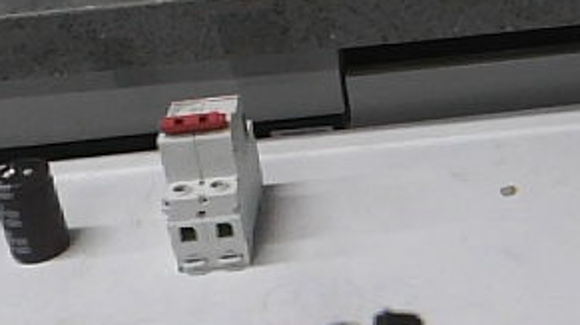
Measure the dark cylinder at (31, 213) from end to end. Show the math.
Physical span: about 5.1 cm
Edge pixels: (14, 162), (46, 259)
Span in the image = sqrt((46 - 14)^2 + (259 - 162)^2) = 102 px
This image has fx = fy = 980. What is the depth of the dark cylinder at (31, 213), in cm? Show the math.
Distance from the camera = focal length * physical span / span in the image = 980 * 5.1 / 102 = 49.0 cm
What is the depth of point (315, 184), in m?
0.537
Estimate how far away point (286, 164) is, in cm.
56.1
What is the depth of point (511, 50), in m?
0.582
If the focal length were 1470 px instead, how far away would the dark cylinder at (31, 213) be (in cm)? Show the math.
Distance from the camera = focal length * physical span / span in the image = 1470 * 5.1 / 102 = 73.5 cm
